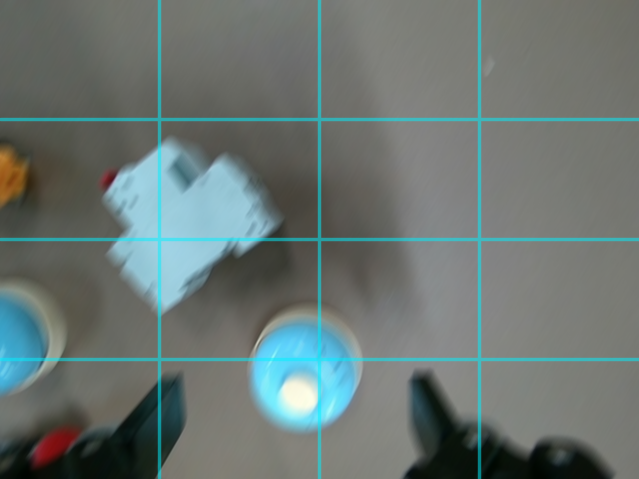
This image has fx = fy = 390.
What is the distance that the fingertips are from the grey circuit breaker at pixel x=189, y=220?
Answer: 0.093 m.
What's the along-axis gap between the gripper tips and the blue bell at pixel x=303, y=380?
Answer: 0.028 m.
